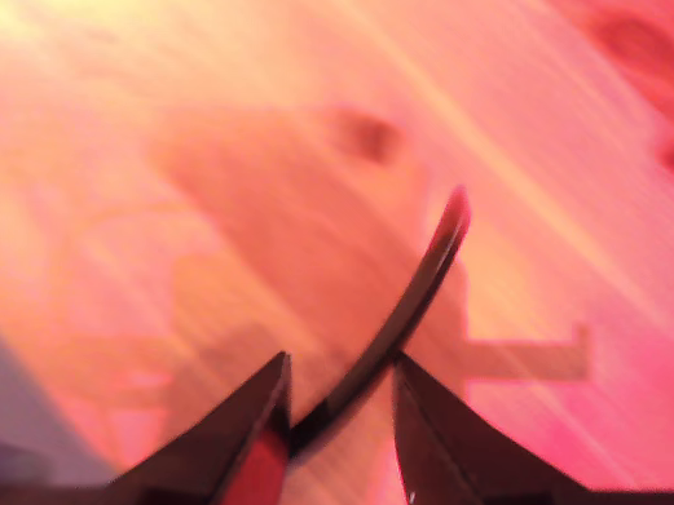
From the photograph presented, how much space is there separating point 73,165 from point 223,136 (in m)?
0.057

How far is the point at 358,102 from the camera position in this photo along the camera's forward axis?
0.210m

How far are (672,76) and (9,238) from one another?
9.59 inches

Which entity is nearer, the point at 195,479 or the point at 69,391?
the point at 195,479

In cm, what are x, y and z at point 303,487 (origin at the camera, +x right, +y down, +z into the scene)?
(-1.2, 8.4, 20.9)

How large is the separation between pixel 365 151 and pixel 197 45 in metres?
0.073

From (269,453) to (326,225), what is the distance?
0.115 m

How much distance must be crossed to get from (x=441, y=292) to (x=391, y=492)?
0.073 meters

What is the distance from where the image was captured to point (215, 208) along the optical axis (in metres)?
0.213

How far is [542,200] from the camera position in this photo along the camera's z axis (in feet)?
0.675

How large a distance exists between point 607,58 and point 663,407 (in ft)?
0.400

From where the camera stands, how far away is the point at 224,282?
0.212 m

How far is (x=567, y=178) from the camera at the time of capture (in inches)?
8.09

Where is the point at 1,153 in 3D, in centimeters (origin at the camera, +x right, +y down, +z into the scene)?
(-12.5, -3.7, 21.8)

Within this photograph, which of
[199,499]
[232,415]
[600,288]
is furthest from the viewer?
[600,288]

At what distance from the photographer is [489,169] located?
0.207 m

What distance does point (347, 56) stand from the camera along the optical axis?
0.692 ft

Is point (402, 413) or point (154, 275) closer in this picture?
point (402, 413)

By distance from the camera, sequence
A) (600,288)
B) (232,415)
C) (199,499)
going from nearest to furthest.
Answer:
(199,499), (232,415), (600,288)

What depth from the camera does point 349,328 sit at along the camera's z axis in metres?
0.209

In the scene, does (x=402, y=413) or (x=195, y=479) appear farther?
(x=402, y=413)

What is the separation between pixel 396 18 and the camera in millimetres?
210

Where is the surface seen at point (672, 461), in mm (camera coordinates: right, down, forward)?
(114, 71, 202)
